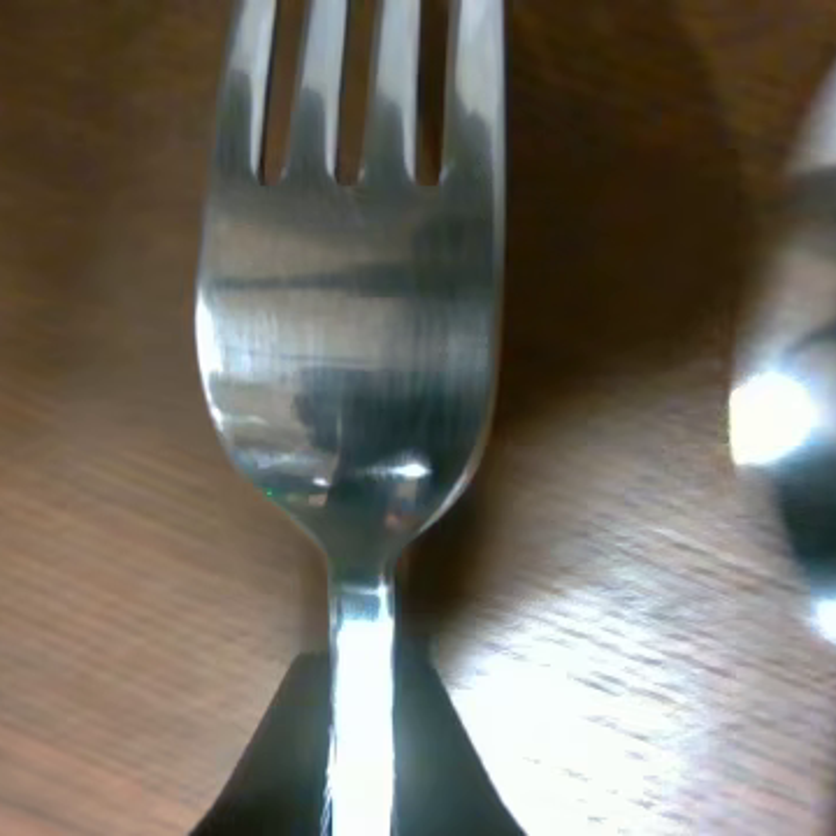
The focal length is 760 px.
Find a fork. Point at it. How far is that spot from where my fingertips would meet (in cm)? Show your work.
Where the fingertips would meet: pixel (356, 691), depth ≈ 9.5 cm
Fork: pixel (347, 312), depth ≈ 7.5 cm
Ahead = object depth - fingertip depth = 7.5 - 9.5 = -2.0 cm
Right of the fingertips ≈ -0.1 cm
Down from the fingertips ≈ -4.5 cm
Total distance = sqrt(ahead^2 + right^2 + down^2) = sqrt((-2.0)^2 + (-0.1)^2 + (-4.5)^2) = 4.9 cm
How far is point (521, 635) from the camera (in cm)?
9.4
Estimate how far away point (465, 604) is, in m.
0.094
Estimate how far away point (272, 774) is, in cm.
6.4
